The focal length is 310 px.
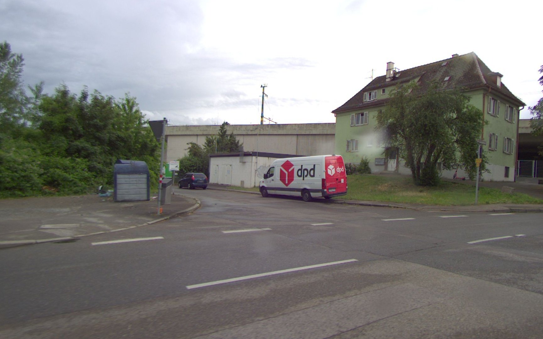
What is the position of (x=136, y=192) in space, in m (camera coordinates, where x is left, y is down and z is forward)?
(6.22, 1.00, 14.17)

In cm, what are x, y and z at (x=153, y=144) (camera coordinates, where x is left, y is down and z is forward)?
(948, -192, 2487)

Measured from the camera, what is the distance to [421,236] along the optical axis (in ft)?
25.5

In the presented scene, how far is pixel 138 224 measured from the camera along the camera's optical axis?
28.4ft

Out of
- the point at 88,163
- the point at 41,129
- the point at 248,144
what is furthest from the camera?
the point at 248,144

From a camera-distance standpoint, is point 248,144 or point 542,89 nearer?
point 542,89

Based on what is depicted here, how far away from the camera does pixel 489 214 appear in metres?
12.3

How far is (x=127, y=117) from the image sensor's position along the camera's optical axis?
24.0m

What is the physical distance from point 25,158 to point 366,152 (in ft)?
97.7

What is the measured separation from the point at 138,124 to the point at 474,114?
960 inches

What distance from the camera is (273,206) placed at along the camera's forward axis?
13536 millimetres

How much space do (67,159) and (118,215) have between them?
11.2 m

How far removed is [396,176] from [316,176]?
11.6 m

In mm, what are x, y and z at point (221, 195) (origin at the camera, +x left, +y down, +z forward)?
(3111, 1578, 19315)

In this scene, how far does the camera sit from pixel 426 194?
18.8 metres

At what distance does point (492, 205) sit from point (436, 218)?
6144 millimetres

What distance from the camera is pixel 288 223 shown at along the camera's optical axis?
935 cm

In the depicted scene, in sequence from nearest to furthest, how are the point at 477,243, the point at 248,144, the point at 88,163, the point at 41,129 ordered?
the point at 477,243 → the point at 88,163 → the point at 41,129 → the point at 248,144

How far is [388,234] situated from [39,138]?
20642 mm

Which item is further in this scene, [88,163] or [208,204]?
[88,163]

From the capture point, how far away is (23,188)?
15.4m

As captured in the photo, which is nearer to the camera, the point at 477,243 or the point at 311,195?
the point at 477,243

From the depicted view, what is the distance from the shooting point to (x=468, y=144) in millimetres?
20008
